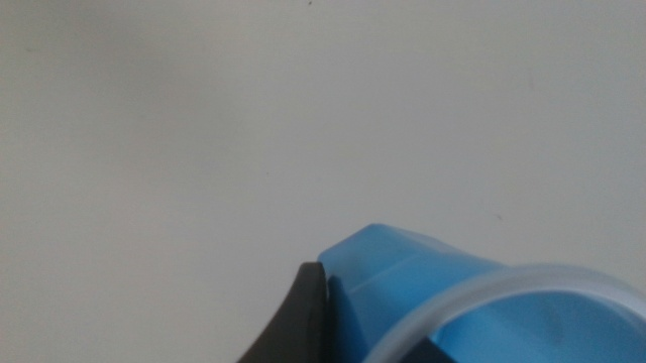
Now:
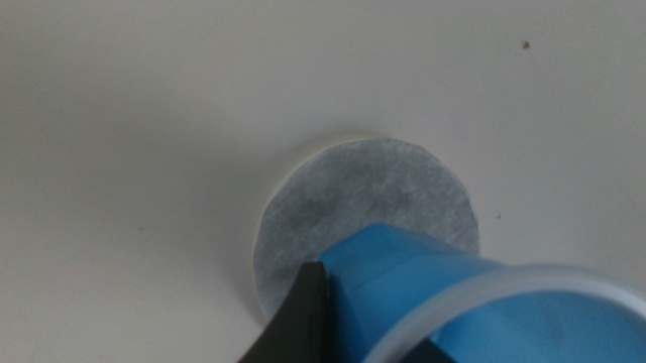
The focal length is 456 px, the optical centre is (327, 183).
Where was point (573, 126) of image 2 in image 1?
out of view
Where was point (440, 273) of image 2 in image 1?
moved
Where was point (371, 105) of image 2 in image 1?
out of view
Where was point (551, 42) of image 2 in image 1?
out of view
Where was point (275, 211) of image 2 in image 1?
out of view
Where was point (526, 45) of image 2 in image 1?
out of view
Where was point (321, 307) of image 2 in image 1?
on the gripper
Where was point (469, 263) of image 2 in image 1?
moved
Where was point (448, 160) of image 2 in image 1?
out of view
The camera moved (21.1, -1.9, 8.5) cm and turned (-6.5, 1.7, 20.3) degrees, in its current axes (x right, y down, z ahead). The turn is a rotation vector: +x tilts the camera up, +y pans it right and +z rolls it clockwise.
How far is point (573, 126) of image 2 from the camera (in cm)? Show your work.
Same point in image 1: out of view, so can't triangulate
Depth: about 19.0 cm
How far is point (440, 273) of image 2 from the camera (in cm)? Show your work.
Same point in image 1: it moved, so can't triangulate
Depth: about 16.5 cm
